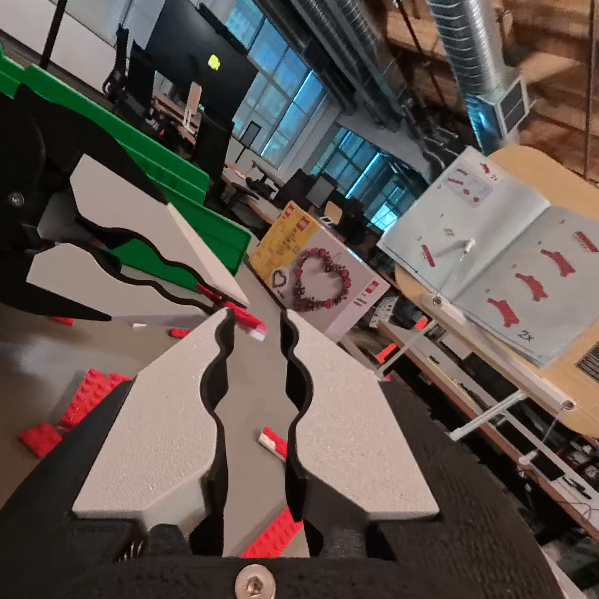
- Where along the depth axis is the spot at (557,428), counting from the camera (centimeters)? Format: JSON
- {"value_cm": 298.7}
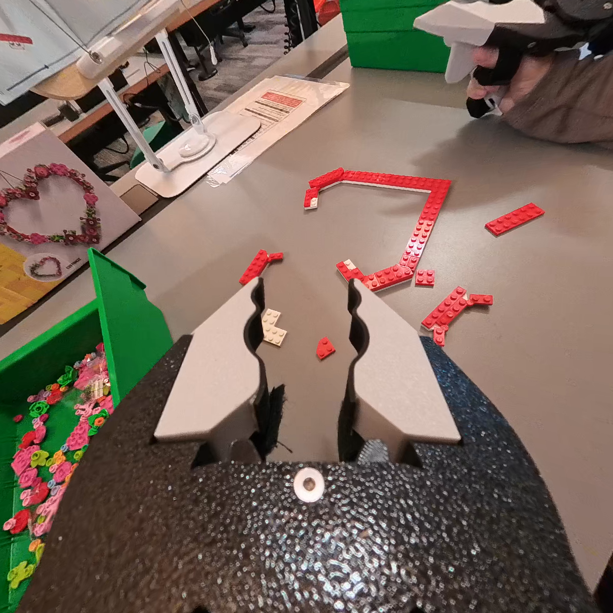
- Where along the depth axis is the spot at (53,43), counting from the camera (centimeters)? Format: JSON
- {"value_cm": 27.7}
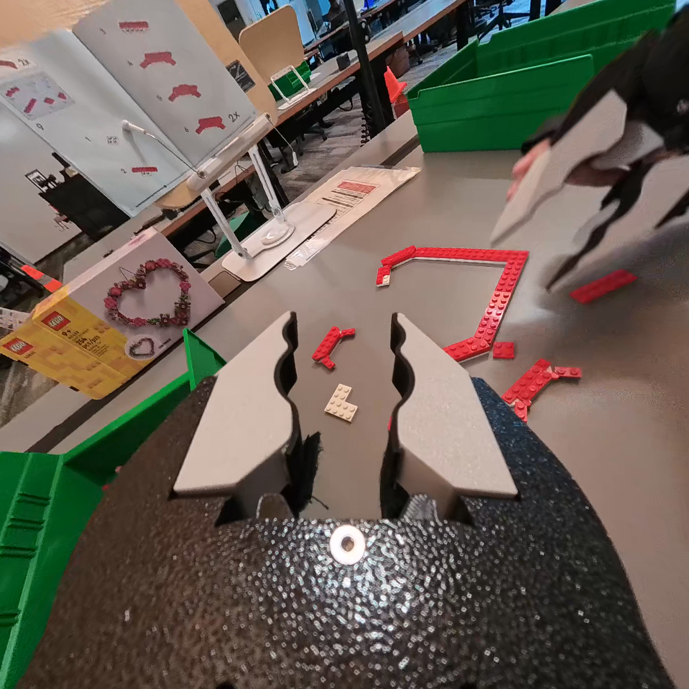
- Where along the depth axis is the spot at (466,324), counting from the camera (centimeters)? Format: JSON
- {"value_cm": 29.1}
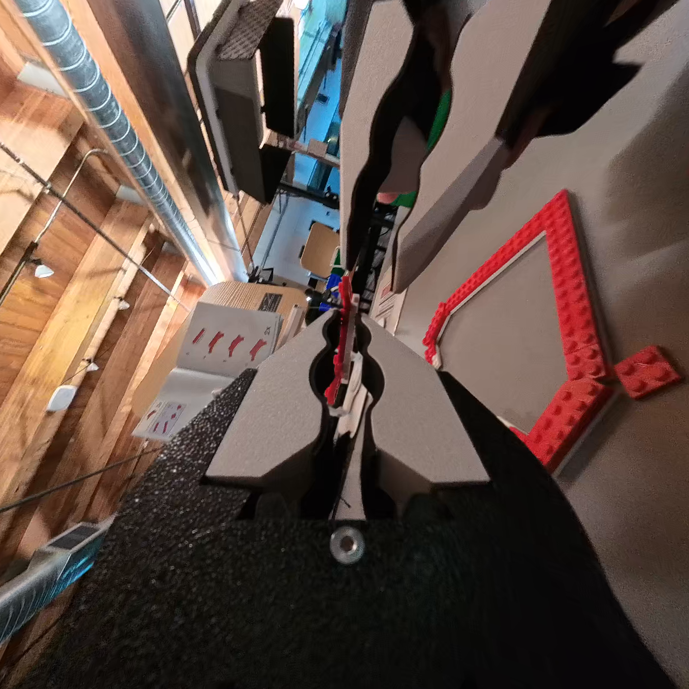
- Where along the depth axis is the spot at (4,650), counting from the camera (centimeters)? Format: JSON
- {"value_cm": 343.4}
